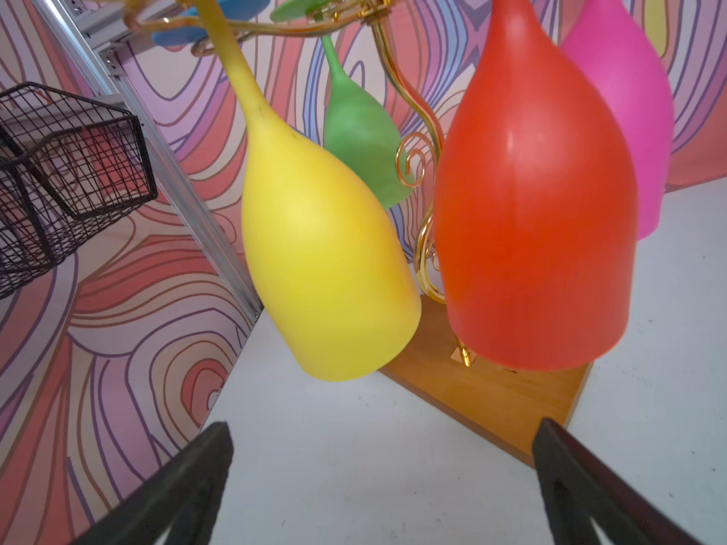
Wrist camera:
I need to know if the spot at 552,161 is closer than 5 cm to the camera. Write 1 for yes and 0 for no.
0

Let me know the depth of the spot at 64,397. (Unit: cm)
approximately 35.2 cm

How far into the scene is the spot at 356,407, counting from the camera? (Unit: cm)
approximately 35.8 cm

